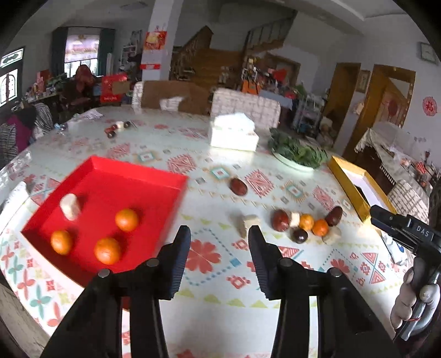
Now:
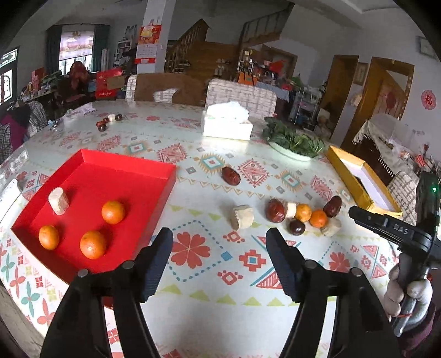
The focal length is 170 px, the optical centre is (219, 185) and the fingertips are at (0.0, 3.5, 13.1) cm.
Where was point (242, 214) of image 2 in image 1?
[249, 223]
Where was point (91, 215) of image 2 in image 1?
[104, 222]
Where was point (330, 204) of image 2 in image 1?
[331, 214]
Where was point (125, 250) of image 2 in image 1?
[140, 256]
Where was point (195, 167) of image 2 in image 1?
[204, 177]
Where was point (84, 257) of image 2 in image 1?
[99, 262]
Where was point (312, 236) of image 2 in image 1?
[314, 244]
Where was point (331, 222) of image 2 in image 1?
[332, 230]
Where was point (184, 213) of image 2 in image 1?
[195, 222]
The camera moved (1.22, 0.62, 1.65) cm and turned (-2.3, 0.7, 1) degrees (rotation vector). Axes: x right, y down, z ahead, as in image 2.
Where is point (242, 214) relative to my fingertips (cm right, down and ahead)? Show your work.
Same point in image 1: (249, 223)
Lens distortion: small
Corrected for the turn = (249, 223) rotated by (2.3, -0.7, -1) degrees = (247, 215)
Shift in x = 247 − 242 = 5 px, too small to triangulate
Depth by eye ≈ 22.4 cm
Right of the camera = (x − centre x) × depth / focal length = (242 − 219) × 22.4 / 170 = 3.0 cm
Down from the camera = (y − centre y) × depth / focal length = (214 − 185) × 22.4 / 170 = 3.8 cm
From the fingertips = (right, down, depth) − fingertips = (3.0, 3.8, 22.4) − (0.0, 3.5, 13.1) = (3.0, 0.3, 9.3) cm
Would the fingertips close on that exact spot? no
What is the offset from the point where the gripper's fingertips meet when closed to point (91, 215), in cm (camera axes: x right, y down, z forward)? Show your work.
Same point in image 1: (104, 222)
Lens distortion: too large to triangulate
Depth by eye ≈ 19.9 cm
Right of the camera ≈ -19.2 cm
Down from the camera ≈ 4.4 cm
From the fingertips = (right, down, depth) − fingertips = (-19.2, 4.4, 19.9) − (0.0, 3.5, 13.1) = (-19.2, 0.9, 6.8) cm
Would the fingertips close on that exact spot? no
